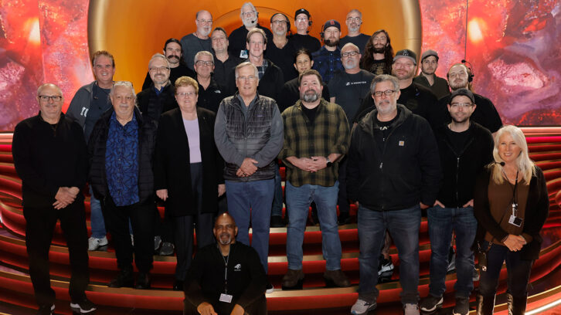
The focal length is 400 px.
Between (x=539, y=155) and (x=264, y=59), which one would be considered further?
(x=539, y=155)

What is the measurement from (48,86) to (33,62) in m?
5.56

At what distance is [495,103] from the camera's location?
755cm

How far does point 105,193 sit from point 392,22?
4.57m

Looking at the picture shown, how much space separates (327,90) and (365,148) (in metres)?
0.97

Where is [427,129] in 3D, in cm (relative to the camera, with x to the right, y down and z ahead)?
(101, -19, 273)

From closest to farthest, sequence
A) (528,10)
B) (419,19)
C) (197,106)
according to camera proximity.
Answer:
(197,106) < (419,19) < (528,10)

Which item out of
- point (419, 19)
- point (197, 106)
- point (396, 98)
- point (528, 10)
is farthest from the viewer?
point (528, 10)

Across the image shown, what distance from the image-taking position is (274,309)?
300 centimetres

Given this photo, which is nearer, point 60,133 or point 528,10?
point 60,133

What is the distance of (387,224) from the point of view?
9.28 feet

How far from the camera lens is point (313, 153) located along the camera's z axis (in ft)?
9.95

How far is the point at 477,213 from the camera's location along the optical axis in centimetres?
264

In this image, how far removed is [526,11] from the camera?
7.27 meters

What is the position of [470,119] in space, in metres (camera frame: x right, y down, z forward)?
(1.54, -0.31, 3.21)

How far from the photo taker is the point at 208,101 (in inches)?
137

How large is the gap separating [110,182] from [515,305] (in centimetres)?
298

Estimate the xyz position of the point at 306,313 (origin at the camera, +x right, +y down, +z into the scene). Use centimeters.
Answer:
(19, 117, 297)

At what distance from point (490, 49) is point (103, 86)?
22.4 feet

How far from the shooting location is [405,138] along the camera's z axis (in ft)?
8.89

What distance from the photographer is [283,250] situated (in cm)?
355

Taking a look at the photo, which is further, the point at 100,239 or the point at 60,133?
the point at 100,239

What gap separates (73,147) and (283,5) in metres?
4.28
